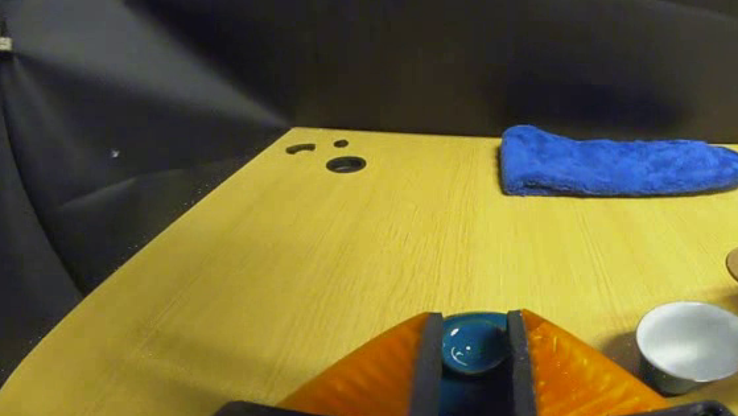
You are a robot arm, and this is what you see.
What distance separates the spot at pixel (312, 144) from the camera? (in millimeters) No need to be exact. around 662 mm
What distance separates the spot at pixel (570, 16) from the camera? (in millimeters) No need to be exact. around 448 mm
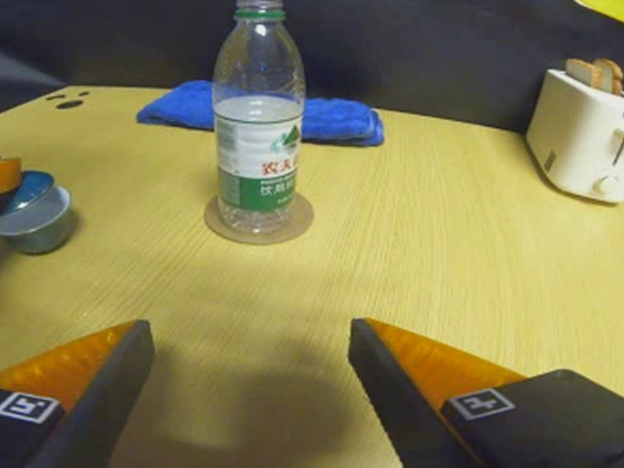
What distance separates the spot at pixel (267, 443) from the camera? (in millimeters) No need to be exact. around 144 mm
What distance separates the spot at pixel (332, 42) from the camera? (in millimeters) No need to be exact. around 478 mm
